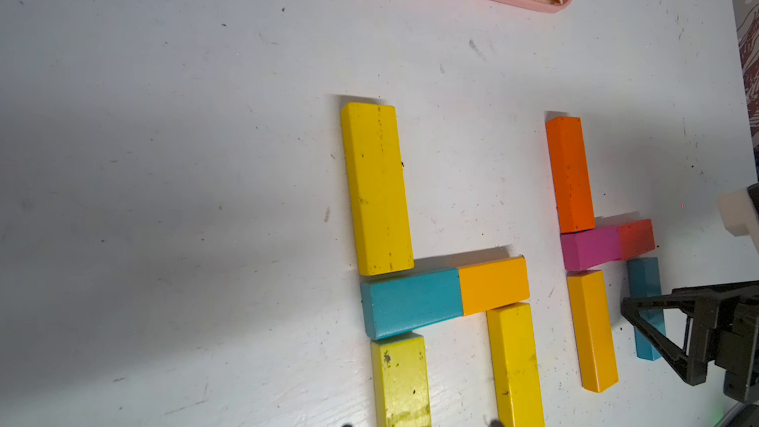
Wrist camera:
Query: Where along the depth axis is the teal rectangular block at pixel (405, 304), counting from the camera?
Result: approximately 191 millimeters
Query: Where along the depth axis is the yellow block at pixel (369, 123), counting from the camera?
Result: approximately 188 millimeters
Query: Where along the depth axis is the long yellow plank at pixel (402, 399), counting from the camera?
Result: approximately 188 millimeters
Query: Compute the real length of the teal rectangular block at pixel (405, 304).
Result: approximately 61 millimeters
